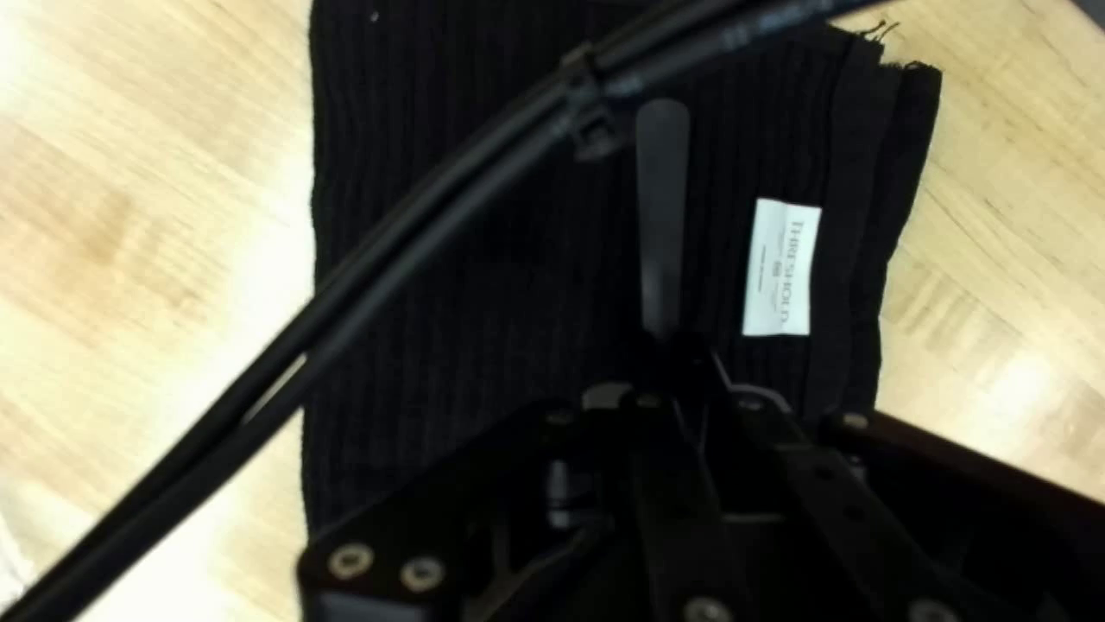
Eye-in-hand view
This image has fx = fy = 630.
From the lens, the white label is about 188 millimetres away.
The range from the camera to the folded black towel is 185 millimetres.
